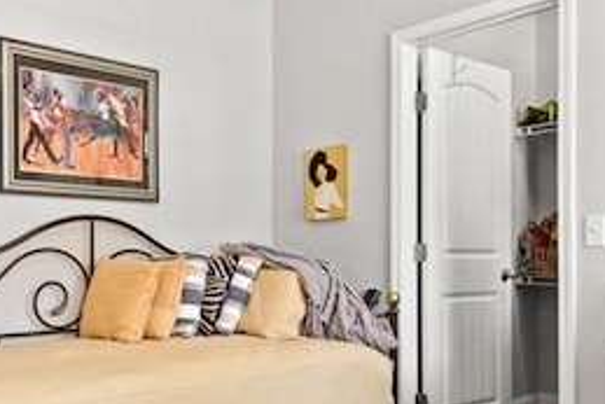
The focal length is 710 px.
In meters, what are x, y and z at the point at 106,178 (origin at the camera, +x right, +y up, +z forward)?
(-0.95, 0.11, 3.35)

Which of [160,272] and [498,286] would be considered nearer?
[160,272]

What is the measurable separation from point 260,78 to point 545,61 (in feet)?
5.92

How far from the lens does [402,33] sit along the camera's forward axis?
3568 mm

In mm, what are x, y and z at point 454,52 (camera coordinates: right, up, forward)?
(780, 780, 3990)

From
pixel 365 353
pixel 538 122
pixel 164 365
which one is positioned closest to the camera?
pixel 164 365

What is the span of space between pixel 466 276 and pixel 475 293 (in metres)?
0.12

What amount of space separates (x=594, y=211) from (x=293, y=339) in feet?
4.19

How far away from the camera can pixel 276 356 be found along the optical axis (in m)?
2.65

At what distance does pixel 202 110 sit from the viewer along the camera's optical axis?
3.84 metres

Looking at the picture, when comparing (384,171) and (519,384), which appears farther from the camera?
(519,384)

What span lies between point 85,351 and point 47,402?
0.66 m

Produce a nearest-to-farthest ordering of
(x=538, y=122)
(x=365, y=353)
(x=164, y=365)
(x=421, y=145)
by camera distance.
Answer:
(x=164, y=365)
(x=365, y=353)
(x=421, y=145)
(x=538, y=122)

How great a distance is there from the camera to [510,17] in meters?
3.26

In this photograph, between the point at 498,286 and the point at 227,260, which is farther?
the point at 498,286

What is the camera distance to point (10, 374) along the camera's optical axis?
6.90 feet

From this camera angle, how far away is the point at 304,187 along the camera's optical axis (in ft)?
13.0

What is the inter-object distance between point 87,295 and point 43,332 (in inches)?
10.2

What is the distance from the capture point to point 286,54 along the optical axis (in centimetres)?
415

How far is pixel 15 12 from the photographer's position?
10.0 feet

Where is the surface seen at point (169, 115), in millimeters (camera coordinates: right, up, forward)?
(-703, 443, 3673)

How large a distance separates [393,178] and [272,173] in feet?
2.82

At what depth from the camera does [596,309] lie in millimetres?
2861
